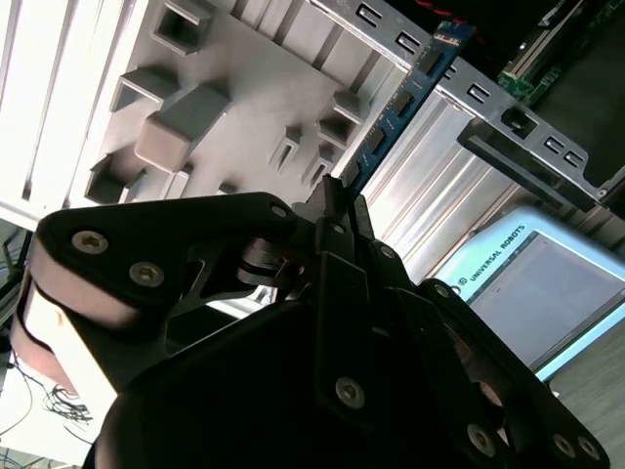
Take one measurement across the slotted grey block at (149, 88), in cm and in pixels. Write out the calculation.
Physical span ≈ 5.1 cm
Edges: (116, 91), (178, 86)
Span in the image = sqrt((178 - 116)^2 + (91 - 86)^2) = 62 px
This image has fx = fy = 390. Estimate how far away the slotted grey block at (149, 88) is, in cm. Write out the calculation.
Distance from the camera = focal length * physical span / span in the image = 390 * 5.1 / 62 = 32.1 cm
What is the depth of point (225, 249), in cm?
10.4
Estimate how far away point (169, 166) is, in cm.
23.6
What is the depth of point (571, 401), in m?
1.890
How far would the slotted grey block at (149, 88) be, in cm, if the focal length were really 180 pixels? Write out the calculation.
Distance from the camera = focal length * physical span / span in the image = 180 * 5.1 / 62 = 14.8 cm
